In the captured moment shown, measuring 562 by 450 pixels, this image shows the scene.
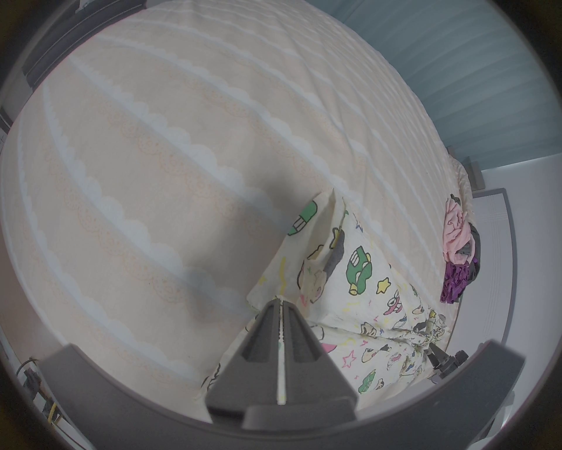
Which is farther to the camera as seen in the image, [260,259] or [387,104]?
[387,104]

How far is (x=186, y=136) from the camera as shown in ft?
0.34

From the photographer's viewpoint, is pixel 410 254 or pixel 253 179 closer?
pixel 253 179

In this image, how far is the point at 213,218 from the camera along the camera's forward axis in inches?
4.25

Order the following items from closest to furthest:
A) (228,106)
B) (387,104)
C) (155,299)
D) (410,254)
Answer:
(155,299) < (228,106) < (410,254) < (387,104)

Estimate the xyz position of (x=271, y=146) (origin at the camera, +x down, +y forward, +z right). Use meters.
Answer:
(-0.073, 0.131, -0.008)

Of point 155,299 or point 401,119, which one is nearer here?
point 155,299

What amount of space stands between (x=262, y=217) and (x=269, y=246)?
24 mm

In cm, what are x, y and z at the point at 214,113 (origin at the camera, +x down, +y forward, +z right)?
(-10.2, 11.3, -6.0)

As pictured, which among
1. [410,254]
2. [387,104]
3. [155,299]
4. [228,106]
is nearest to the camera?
[155,299]

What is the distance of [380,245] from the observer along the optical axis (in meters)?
0.18

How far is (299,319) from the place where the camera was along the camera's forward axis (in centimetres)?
7.1

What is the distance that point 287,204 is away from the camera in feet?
0.43

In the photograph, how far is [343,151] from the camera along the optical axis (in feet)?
0.55

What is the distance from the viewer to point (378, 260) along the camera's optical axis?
147mm

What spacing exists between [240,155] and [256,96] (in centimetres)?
7.9

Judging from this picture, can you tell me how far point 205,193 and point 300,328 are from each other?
0.11m

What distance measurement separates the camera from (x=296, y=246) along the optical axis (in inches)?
4.84

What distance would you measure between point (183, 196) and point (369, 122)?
292 mm

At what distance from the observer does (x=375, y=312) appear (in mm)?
150

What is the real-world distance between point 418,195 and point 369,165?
18.8cm

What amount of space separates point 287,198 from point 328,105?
157 millimetres

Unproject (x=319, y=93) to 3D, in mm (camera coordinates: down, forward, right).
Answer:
(-183, 167, 54)
